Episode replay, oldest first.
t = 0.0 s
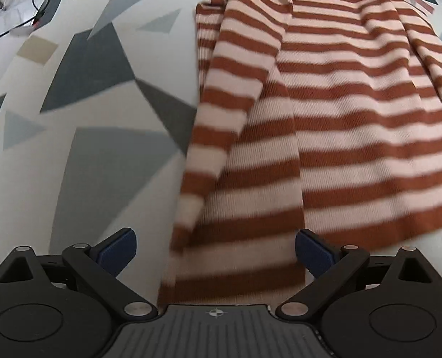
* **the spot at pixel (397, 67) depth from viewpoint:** 207mm
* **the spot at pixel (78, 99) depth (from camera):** 201mm
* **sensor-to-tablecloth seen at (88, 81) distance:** 211mm
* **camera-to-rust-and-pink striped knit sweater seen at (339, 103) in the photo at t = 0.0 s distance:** 192mm
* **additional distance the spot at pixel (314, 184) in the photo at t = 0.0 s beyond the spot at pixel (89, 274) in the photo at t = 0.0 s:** 92mm
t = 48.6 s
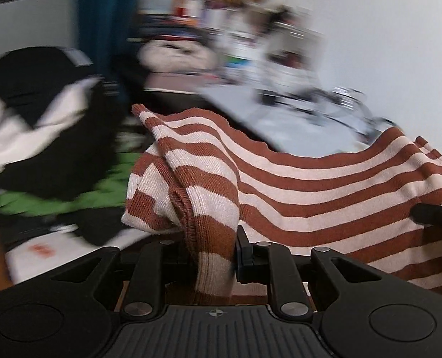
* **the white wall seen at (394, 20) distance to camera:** 612mm
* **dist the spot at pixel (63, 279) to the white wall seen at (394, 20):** 980mm
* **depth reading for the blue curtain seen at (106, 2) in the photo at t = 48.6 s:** 783mm
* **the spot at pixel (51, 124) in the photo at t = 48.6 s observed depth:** 550mm
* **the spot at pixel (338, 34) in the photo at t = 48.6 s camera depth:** 789mm
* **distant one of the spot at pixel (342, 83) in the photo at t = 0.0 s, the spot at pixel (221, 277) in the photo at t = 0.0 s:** the spot at pixel (342, 83) in the photo at t = 0.0 s
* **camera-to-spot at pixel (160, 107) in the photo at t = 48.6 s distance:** 670mm
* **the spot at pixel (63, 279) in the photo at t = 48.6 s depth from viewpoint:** 71mm
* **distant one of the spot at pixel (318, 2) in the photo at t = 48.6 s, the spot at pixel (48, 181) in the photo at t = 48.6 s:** the spot at pixel (318, 2) in the photo at t = 48.6 s
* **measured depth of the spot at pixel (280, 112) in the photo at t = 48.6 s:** 695mm
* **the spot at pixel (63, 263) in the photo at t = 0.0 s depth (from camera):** 81mm
